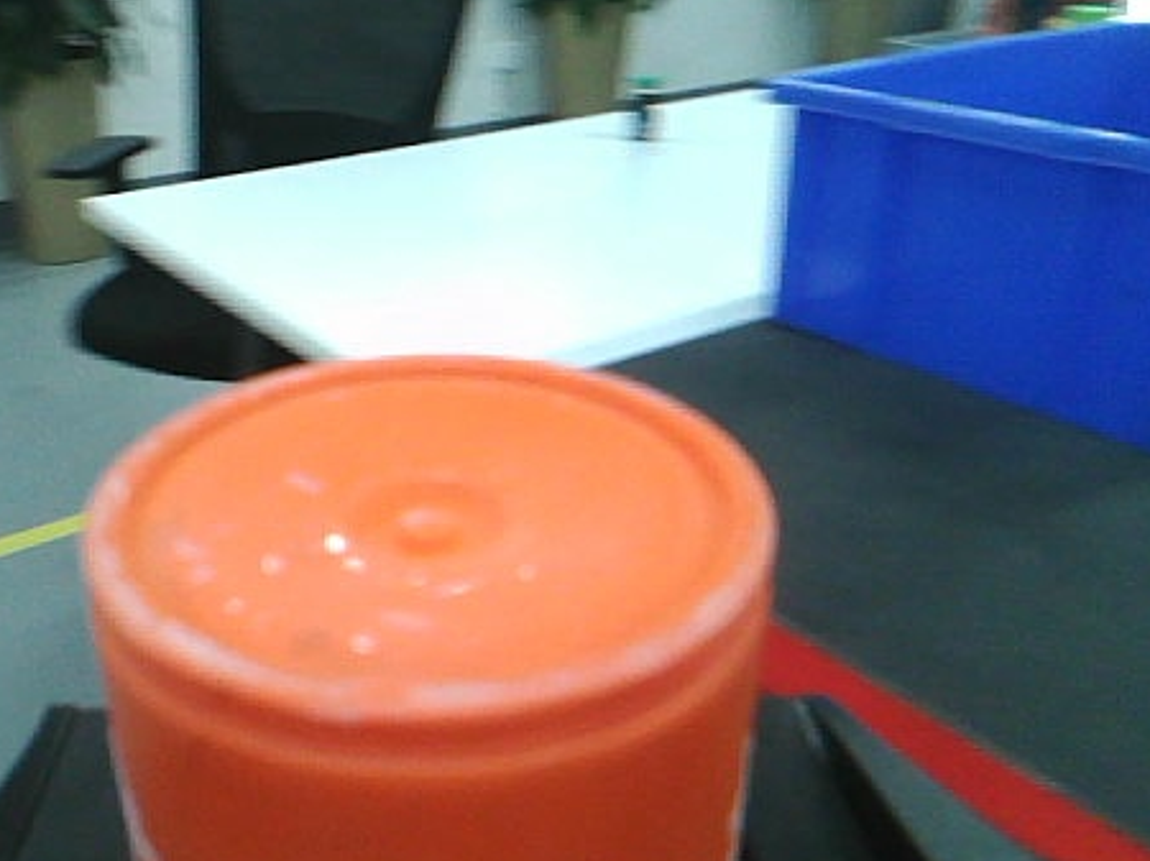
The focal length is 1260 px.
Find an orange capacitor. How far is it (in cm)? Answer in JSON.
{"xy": [428, 716], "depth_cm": 7.0}
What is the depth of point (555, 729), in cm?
6.9
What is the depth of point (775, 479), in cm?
73.5
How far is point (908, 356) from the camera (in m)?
0.871
